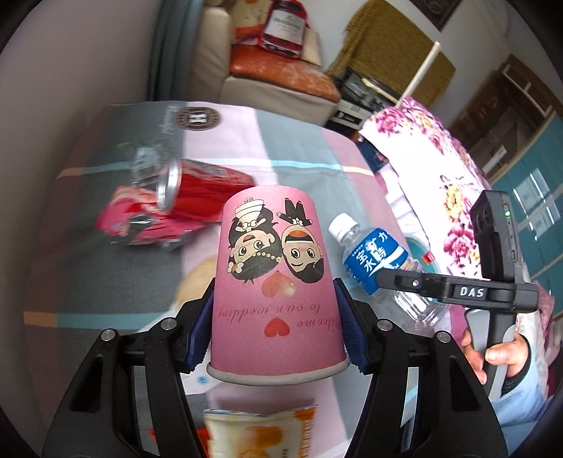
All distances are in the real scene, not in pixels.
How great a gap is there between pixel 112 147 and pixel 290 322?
1.117 ft

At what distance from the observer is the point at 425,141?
62.0 cm

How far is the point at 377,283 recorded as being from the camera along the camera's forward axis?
0.608 ft

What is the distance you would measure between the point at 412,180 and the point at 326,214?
1.683ft

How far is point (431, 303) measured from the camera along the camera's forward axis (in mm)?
167

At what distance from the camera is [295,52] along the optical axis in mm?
974

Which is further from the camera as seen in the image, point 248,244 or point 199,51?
point 199,51

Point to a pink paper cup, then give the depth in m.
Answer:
(273, 282), 0.078 m

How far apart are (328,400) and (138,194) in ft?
0.980

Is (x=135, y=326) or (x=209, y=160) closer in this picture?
(x=135, y=326)

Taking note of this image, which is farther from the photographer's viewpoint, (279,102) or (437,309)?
(279,102)

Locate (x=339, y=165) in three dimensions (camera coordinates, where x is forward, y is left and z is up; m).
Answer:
(0.400, -0.125, 0.126)

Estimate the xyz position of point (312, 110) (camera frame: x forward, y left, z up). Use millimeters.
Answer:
(1074, -206, 668)

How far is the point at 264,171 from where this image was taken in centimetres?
31.7

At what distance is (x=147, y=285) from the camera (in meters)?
0.184

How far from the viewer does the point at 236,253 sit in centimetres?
8.7

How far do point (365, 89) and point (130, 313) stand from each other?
194.7 centimetres

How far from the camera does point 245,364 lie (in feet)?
0.215
